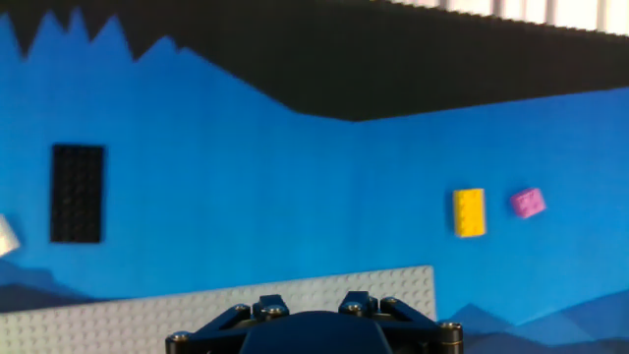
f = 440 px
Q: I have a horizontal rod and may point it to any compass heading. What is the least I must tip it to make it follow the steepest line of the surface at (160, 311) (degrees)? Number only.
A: 1
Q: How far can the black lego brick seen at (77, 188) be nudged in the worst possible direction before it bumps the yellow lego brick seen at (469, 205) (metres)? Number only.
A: 0.237
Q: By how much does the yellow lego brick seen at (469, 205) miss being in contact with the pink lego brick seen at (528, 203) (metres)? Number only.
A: 0.021
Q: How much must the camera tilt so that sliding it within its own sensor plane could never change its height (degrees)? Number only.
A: 6
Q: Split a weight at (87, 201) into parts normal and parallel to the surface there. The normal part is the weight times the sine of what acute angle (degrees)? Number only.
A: 88
